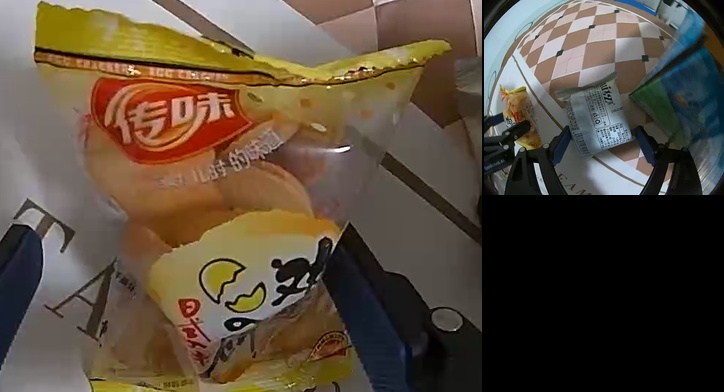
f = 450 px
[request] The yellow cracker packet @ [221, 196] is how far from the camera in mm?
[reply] 82
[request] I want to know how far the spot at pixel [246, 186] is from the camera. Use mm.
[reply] 82
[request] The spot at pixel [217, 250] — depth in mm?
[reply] 84
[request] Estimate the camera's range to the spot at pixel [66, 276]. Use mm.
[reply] 123
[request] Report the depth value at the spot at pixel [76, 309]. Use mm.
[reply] 125
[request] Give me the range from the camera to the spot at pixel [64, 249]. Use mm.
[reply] 121
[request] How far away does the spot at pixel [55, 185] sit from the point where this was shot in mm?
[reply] 118
